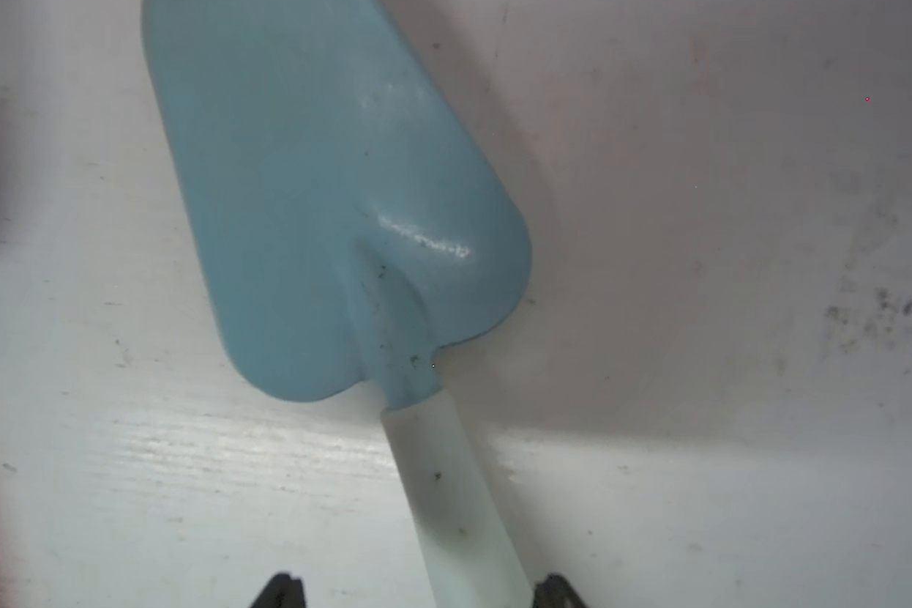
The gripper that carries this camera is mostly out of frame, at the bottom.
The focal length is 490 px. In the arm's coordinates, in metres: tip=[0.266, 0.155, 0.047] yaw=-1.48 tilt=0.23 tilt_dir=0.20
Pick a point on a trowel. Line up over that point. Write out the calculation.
Trowel: pixel (363, 242)
Where the gripper would land: (414, 545)
Gap right in the picture ≈ -0.011 m
Gap up in the picture ≈ 0.061 m
Picture right, in the arm's axes = (cos(yaw), sin(yaw)) = (cos(-1.48), sin(-1.48)) = (0.091, -0.996)
Picture up, in the arm's axes = (-sin(yaw), cos(yaw)) = (0.996, 0.091)
Move = gap right × picture right + gap up × picture up = -0.011 × (0.091, -0.996) + 0.061 × (0.996, 0.091) = (0.060, 0.017) m
New position = tip + move = (0.266, 0.155) + (0.060, 0.017) = (0.326, 0.172) m
Distance to move = √(0.060² + 0.017²) = 0.062 m
Already lined up (within 0.02 m)? 0.062 ≥ 0.02, so no
